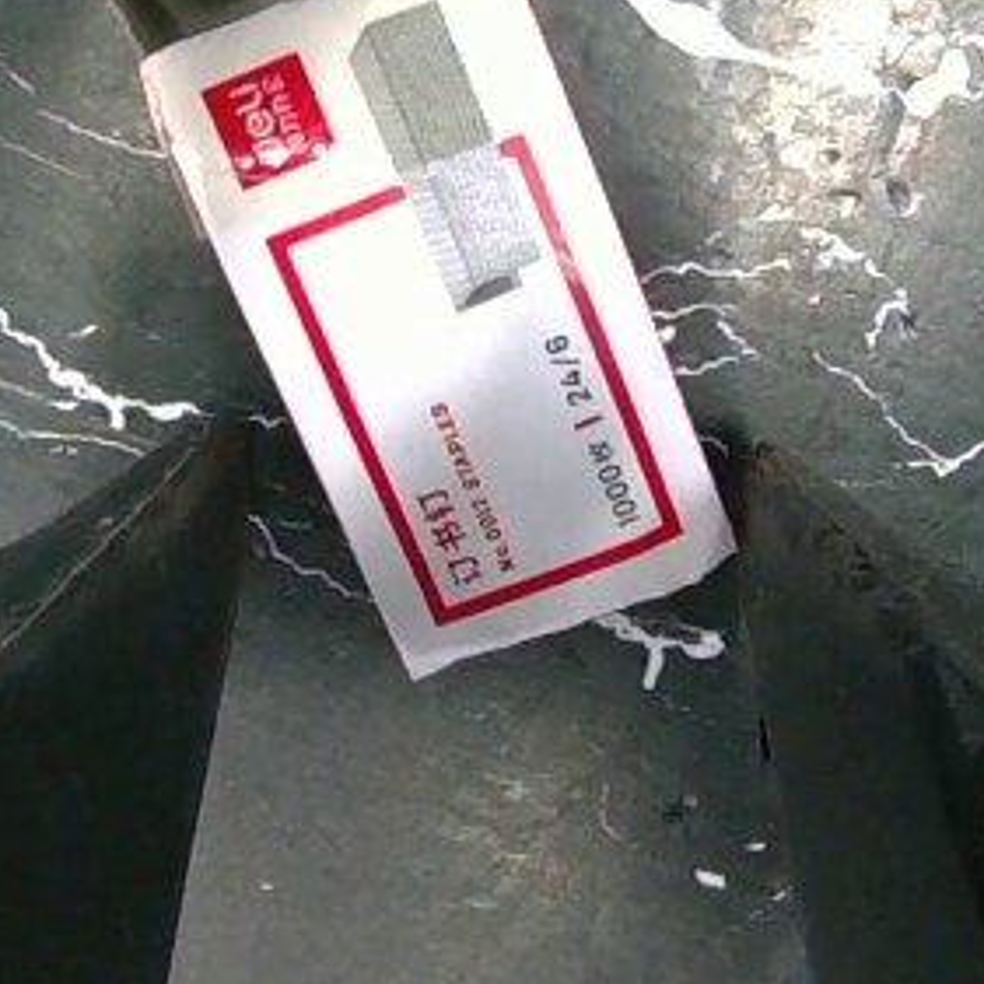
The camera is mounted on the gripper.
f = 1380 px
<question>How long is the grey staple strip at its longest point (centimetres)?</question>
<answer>~2.8cm</answer>
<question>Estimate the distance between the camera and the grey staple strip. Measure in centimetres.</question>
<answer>~13.3cm</answer>
